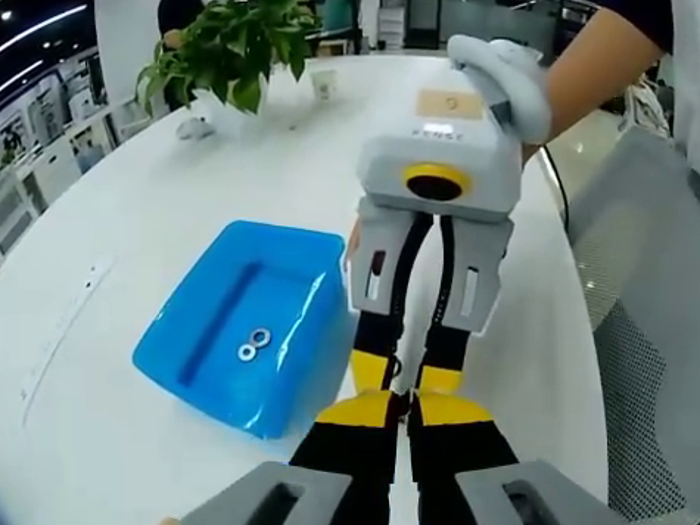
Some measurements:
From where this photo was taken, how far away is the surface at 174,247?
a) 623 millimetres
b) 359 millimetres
b
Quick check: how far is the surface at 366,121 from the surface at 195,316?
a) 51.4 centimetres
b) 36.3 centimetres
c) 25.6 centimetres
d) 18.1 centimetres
a
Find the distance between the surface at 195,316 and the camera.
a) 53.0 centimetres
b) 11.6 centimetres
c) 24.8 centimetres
c
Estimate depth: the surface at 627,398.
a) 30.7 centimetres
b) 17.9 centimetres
b
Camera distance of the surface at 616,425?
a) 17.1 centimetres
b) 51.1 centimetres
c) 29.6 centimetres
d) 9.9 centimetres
a
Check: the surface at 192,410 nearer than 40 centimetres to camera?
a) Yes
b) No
a
